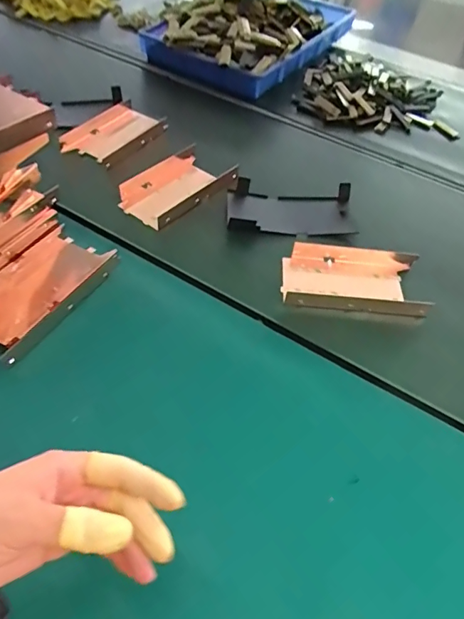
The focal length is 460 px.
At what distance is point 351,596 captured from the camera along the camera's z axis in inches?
14.66

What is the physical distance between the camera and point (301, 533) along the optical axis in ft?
1.30

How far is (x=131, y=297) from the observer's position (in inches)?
20.85

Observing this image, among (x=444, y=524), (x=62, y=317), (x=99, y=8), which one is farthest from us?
(x=99, y=8)

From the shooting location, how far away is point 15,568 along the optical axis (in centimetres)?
26.3

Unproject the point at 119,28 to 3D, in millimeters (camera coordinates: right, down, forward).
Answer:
(-246, -613, 1003)

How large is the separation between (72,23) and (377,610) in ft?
3.57

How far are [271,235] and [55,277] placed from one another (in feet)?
0.90

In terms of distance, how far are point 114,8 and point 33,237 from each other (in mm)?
724

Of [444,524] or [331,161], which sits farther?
[331,161]

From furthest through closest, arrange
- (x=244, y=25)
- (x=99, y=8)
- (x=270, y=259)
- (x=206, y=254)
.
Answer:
(x=99, y=8)
(x=244, y=25)
(x=206, y=254)
(x=270, y=259)

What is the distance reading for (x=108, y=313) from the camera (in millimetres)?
518

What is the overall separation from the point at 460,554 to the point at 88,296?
431 mm

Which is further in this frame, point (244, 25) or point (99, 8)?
point (99, 8)

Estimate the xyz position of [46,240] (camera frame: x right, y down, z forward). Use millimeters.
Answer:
(-217, -81, 538)

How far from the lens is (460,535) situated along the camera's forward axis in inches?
14.97

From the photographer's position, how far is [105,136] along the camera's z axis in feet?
2.42

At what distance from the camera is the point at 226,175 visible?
65.1 cm

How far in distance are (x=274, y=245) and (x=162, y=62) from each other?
1.550 ft

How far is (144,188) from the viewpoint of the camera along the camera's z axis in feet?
2.15

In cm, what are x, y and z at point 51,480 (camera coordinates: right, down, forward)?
(-10.0, 9.5, 25.6)

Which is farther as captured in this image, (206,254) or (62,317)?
(206,254)

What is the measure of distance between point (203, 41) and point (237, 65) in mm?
82
